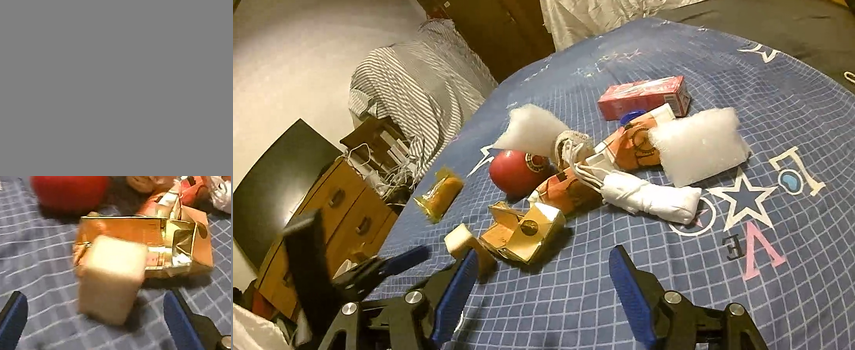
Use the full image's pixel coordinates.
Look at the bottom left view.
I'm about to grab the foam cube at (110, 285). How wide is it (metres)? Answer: Best guess: 0.034 metres.
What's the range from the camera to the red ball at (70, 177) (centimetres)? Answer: Around 20.8 centimetres.
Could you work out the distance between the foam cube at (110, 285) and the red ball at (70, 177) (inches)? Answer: About 4.5 inches.
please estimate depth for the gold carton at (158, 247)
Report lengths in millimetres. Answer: 156 millimetres.
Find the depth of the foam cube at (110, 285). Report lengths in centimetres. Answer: It's about 12.7 centimetres away.
